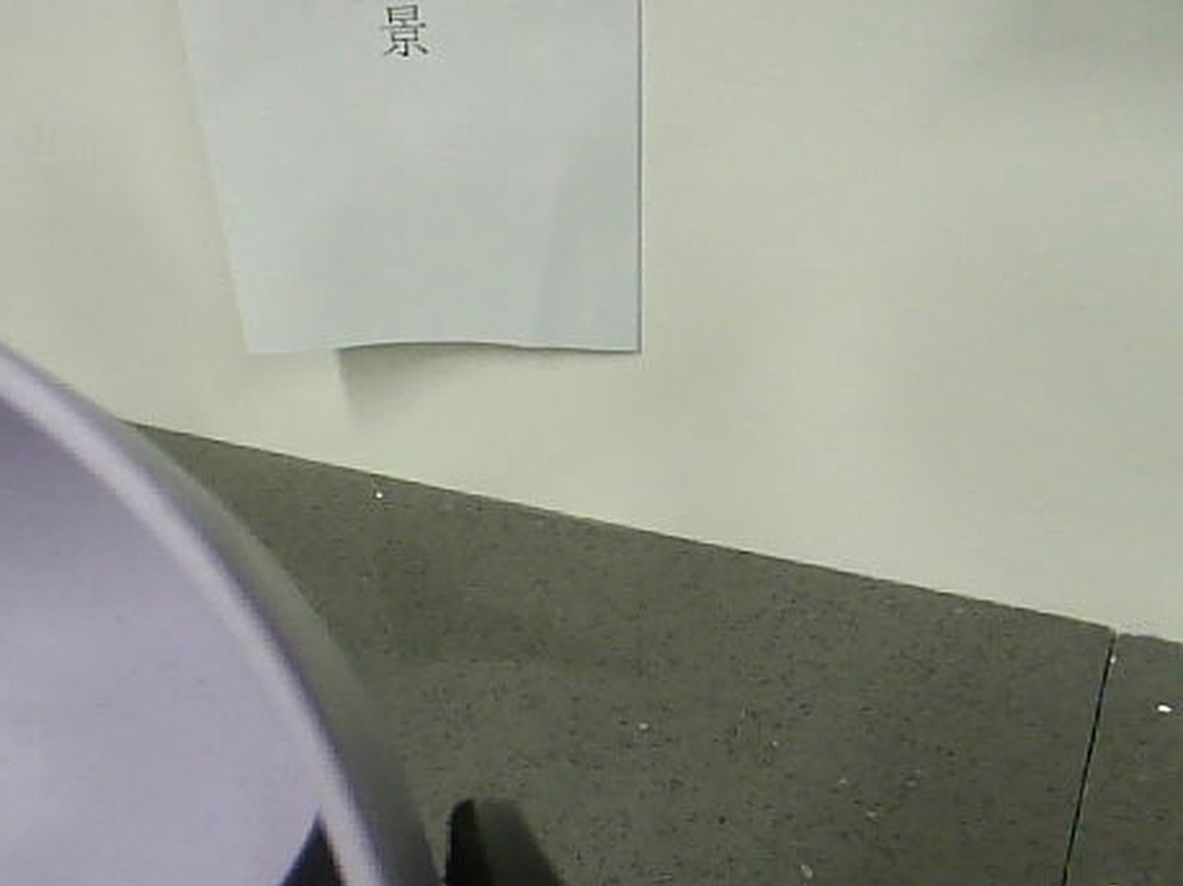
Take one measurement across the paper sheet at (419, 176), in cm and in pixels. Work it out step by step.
Physical size ≈ 20.5 cm
Edge pixels: (215, 176), (637, 176)
Size in pixels = 637 − 215 = 422 px
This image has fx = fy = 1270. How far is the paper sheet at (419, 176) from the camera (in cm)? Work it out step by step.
Depth = focal length × physical size / size in pixels = 1270 × 20.5 / 422 = 61.7 cm
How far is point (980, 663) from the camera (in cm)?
60.1
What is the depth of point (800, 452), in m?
0.64
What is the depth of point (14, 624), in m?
0.14
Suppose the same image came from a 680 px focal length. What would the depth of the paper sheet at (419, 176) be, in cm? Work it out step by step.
Depth = focal length × physical size / size in pixels = 680 × 20.5 / 422 = 33.0 cm
